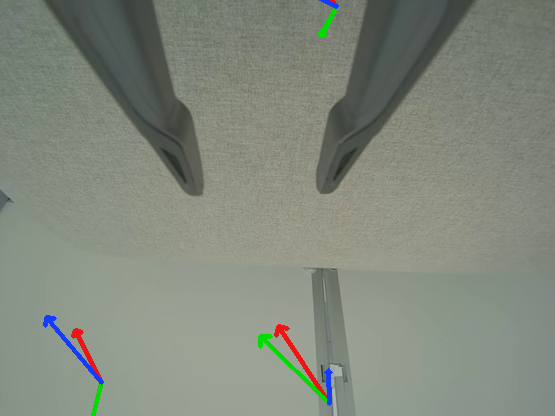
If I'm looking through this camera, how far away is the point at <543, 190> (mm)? 277 millimetres
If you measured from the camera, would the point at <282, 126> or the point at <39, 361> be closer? The point at <282, 126>
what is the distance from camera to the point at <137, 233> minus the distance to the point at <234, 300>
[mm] -286 millimetres
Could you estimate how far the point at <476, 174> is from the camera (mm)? 261 millimetres
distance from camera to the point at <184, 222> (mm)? 344 millimetres
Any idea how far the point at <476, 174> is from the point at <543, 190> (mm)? 84 millimetres
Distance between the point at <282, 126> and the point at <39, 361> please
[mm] 710 millimetres
